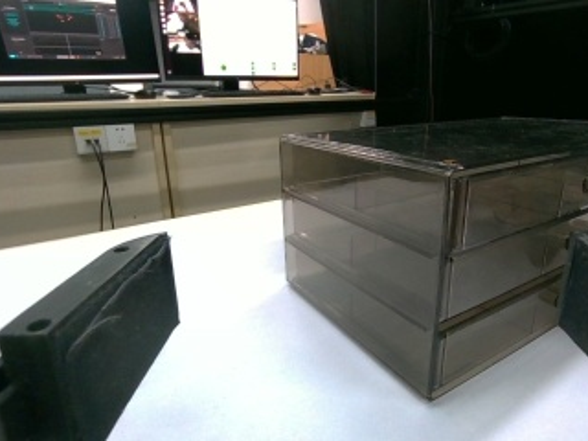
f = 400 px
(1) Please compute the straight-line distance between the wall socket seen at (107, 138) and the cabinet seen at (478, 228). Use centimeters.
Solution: 104.9 centimetres
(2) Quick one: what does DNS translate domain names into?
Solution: IP addresses
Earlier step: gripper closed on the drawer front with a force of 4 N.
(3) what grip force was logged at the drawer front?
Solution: 4 N
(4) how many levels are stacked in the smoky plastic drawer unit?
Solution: It has three levels.
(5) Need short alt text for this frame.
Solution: Smoky plastic organizer on a white table
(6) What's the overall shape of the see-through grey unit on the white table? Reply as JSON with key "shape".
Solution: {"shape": "rectangular box"}
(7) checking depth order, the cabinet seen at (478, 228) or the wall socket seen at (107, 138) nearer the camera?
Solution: The cabinet
